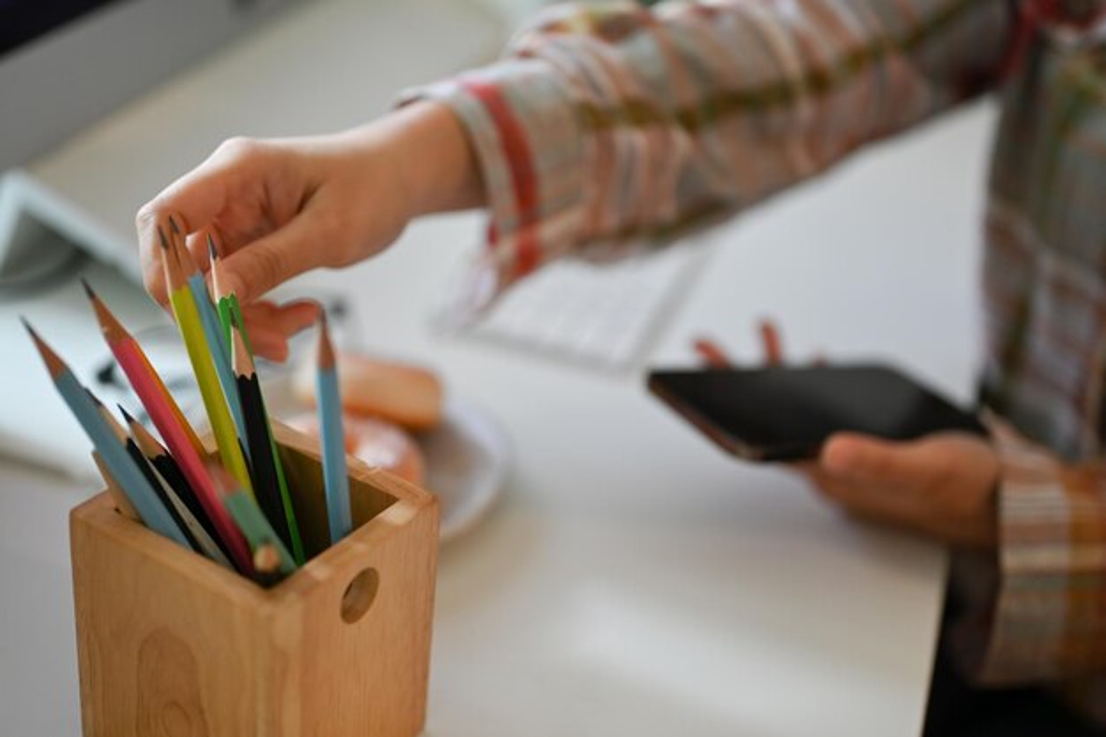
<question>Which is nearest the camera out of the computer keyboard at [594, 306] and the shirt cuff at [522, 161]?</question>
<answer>Pretty sure it's the shirt cuff.</answer>
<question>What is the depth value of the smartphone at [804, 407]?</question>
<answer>Around 970 mm.</answer>
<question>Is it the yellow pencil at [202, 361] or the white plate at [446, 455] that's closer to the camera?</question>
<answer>Pretty sure it's the yellow pencil.</answer>
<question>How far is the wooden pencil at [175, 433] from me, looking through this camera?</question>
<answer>Looks like 665 mm.</answer>
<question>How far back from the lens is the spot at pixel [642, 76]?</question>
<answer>I'd estimate 972 mm.</answer>
